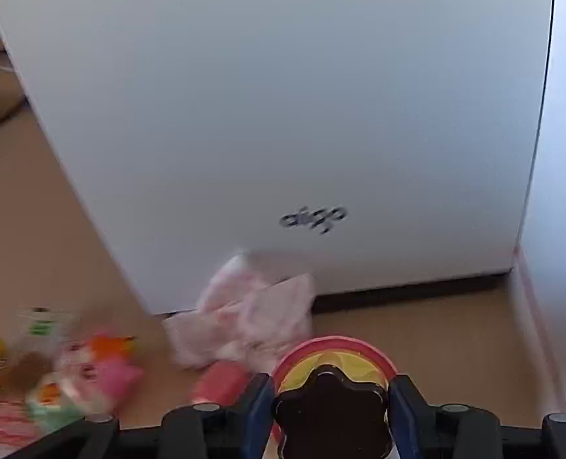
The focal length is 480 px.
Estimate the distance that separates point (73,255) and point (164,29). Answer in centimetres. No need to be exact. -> approx 25 cm
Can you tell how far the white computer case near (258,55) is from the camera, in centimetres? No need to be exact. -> 20 cm.
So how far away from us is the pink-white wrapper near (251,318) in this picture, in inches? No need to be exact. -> The depth is 10 in.
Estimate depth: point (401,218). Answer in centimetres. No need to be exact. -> It's 25 cm away.
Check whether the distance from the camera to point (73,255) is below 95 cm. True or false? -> True.
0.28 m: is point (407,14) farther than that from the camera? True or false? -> False.
